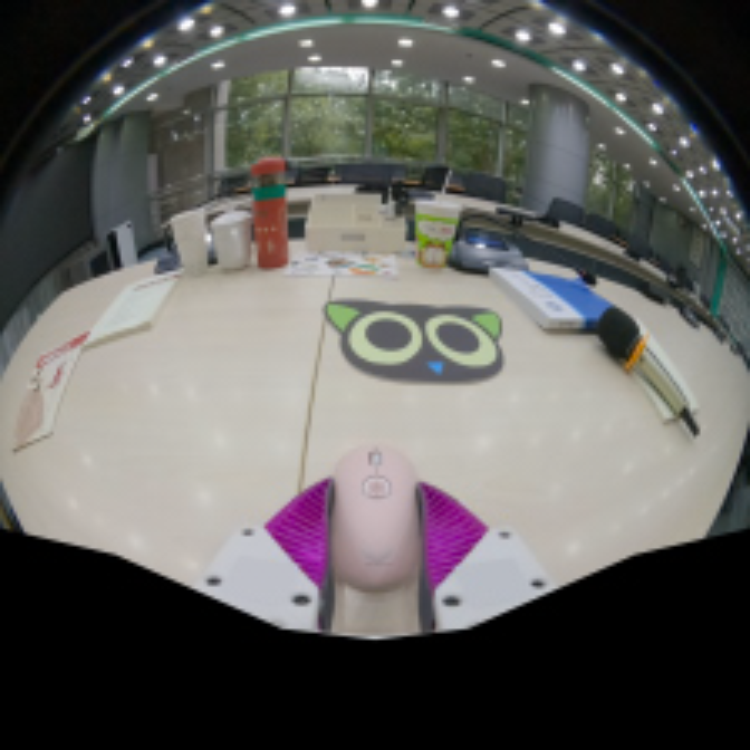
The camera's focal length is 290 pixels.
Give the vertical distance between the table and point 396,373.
It's 0.0 cm up.

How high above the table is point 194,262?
Its height is 3.0 cm.

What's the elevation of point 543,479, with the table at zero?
Its height is 0.0 cm.

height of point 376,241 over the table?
It's 2.5 cm up.

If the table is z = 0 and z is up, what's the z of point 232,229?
Its height is 9.0 cm.

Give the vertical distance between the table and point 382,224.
It's 5.8 cm up.

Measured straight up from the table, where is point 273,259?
Its height is 1.9 cm.

